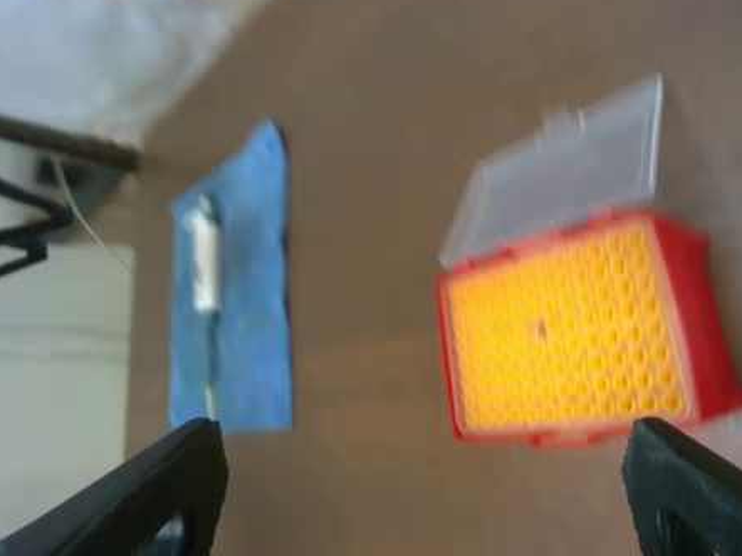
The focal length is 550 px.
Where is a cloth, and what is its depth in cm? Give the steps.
Position in the image: (245, 187)
Edges: (231, 158), (231, 430)
Span in the image = 430 - 158 = 272 px
True span ≈ 31.1 cm
Depth = focal length × true span / span in the image = 550 × 31.1 / 272 = 62.9 cm
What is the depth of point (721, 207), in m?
0.25
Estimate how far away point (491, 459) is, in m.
0.33
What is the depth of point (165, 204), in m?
0.82
